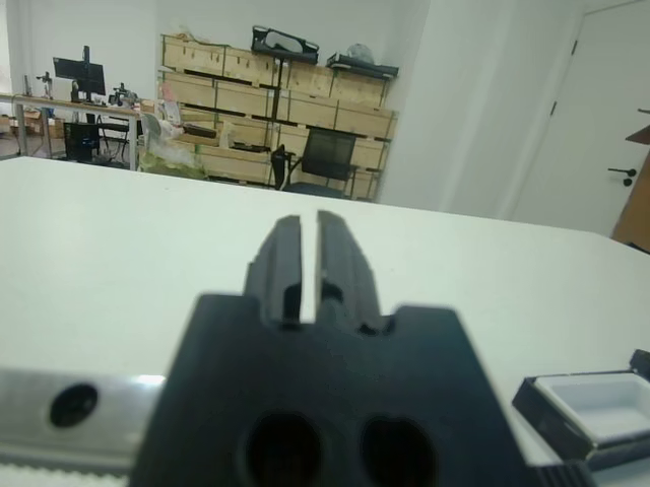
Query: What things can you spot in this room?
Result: Gripper, white table, wooden crates, chair, monitor, desk, door
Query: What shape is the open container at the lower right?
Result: Rectangular
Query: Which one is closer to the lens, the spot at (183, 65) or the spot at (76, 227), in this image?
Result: the spot at (76, 227)
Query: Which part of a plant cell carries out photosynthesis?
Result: The chloroplast
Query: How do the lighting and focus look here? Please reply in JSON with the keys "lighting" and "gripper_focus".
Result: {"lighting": "bright", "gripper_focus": "blurry"}
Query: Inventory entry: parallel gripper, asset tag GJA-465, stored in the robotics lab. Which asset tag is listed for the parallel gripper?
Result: GJA-465
